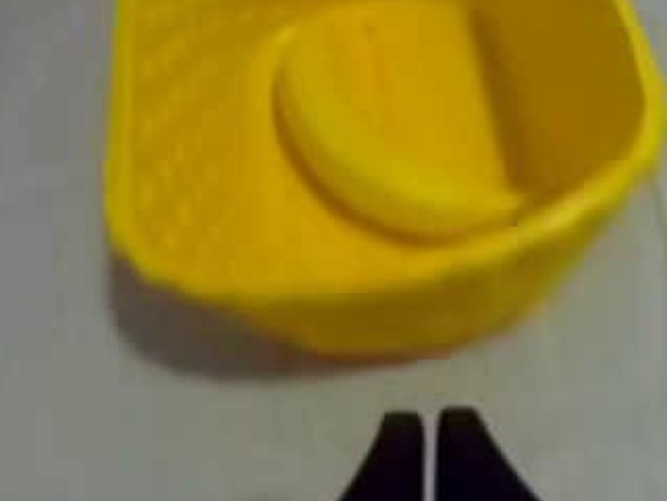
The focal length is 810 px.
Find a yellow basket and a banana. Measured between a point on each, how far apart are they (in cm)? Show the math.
Yellow basket: pixel (188, 186), depth ≈ 32.8 cm
Banana: pixel (381, 146), depth ≈ 38.4 cm
Offset in the image plane ≈ 8.3 cm
Depth offset = 38.4 − 32.8 = 5.6 cm
Straight-line distance = √(offset in the image plane² + depth offset²) = √(8.3² + 5.6²) = 10.0 cm
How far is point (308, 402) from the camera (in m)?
0.346
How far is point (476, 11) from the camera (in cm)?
39.7
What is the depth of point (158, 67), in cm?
32.6
